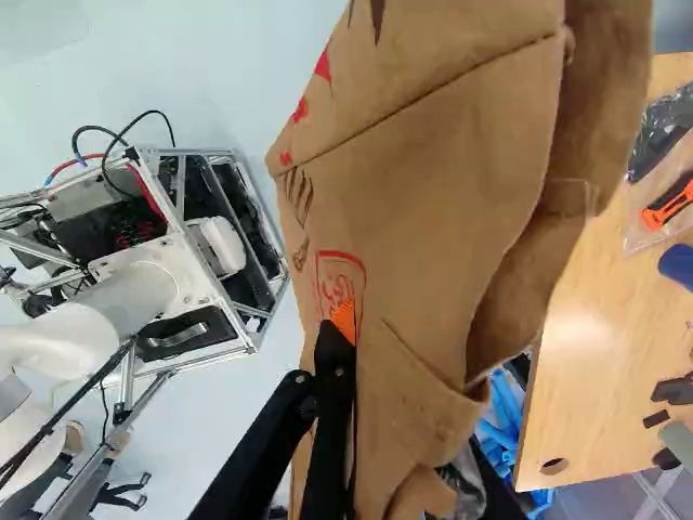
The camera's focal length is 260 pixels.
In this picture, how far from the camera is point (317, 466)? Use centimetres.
8.9 cm
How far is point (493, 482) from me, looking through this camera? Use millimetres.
84 mm
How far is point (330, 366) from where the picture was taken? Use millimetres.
128 mm
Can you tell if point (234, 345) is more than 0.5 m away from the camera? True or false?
True
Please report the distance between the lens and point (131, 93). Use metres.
0.888 m
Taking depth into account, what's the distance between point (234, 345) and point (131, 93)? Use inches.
37.9 in
